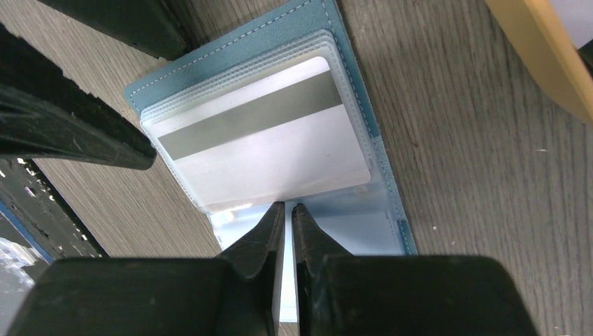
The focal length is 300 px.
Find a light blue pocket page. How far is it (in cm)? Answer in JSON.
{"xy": [356, 211], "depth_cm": 13.5}
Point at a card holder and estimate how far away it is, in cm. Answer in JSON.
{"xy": [258, 122], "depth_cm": 12.0}
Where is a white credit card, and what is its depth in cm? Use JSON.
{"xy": [260, 147], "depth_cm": 12.6}
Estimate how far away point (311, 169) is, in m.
0.13
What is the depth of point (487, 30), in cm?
9.7
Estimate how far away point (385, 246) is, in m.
0.14
